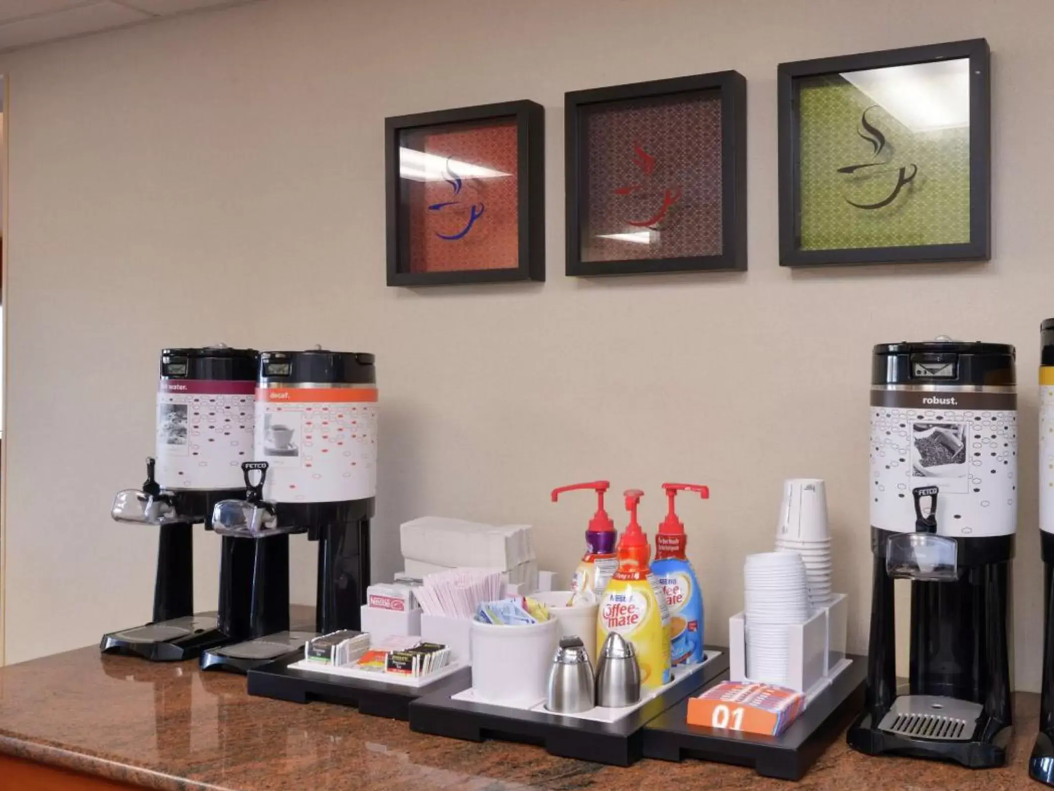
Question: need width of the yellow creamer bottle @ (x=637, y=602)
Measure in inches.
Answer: Approx. 3.9 in.

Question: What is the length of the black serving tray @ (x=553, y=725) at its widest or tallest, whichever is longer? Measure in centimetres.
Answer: Approx. 43.9 cm.

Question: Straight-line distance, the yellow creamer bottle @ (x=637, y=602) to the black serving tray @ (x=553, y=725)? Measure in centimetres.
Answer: Approx. 24.8 cm.

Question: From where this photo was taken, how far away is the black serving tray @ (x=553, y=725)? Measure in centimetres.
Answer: Approx. 196.4 cm.

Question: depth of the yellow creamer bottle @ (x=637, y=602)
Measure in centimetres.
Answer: Approx. 212.2 cm.

